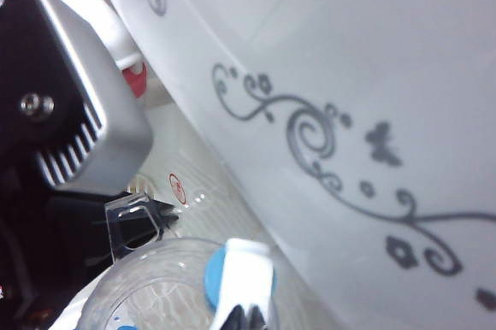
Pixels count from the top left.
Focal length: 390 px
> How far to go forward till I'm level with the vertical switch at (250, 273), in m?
0.018 meters
